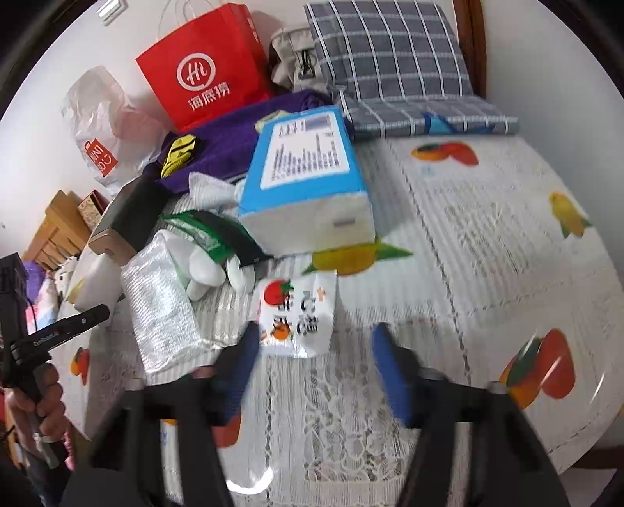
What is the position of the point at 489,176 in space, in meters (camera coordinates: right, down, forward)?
(0.184, -0.095, 0.195)

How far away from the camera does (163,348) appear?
169 millimetres

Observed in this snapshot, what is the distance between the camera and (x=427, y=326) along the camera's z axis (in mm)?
137

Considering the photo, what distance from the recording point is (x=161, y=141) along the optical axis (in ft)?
1.355

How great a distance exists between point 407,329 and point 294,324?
0.075 m

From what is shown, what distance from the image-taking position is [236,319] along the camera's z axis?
0.568 ft

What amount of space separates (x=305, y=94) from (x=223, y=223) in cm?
28.1

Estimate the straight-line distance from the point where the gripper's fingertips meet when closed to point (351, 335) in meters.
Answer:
0.029

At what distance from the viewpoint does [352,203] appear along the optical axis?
0.148 meters

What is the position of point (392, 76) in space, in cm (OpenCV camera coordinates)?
(12.5, -31.2, 29.1)

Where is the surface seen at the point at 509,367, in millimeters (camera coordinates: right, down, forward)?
(120, 64, 104)

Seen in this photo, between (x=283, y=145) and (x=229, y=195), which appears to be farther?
(x=229, y=195)

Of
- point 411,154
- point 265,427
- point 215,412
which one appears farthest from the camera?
point 411,154

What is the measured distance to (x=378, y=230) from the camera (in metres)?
0.188

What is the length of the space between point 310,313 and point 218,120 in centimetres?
45.0

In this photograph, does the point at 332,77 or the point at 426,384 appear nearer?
the point at 426,384

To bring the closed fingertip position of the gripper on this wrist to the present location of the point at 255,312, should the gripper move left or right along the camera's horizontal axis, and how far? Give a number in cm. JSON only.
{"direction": "left", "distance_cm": 4.7}

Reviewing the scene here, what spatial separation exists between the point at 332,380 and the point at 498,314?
0.119 m

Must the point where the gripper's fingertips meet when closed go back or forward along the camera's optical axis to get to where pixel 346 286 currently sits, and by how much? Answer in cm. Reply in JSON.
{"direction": "forward", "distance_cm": 3.8}

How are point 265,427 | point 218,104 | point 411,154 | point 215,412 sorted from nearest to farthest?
point 215,412 → point 265,427 → point 411,154 → point 218,104

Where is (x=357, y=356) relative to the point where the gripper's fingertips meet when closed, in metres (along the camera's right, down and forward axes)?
(0.024, 0.019, 0.010)

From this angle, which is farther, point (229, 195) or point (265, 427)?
point (229, 195)

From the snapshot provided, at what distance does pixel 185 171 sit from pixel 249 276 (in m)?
0.218

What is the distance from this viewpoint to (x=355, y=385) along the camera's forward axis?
0.129 metres

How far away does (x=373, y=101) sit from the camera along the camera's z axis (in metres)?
0.316

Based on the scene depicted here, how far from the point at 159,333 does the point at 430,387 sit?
0.657 ft

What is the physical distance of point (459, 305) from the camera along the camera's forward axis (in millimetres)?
138
